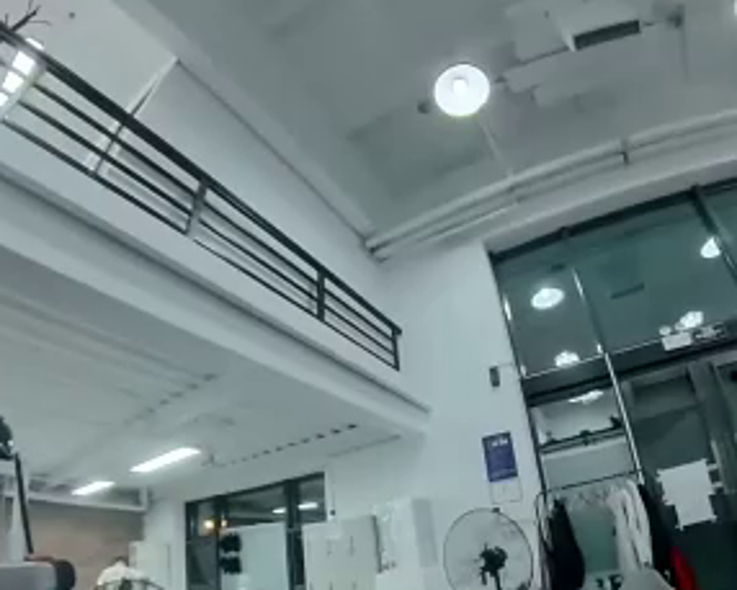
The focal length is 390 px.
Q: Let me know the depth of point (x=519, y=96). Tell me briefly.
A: Point (x=519, y=96) sits about 4.57 m away.
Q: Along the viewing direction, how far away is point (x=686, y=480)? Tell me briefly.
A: It's 2.55 m away.
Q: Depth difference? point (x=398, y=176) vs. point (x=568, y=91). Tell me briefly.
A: Just about 1.70 m.
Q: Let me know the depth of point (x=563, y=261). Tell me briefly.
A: It's about 4.44 m away.
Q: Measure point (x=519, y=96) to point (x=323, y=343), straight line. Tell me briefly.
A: Close to 3.93 m.
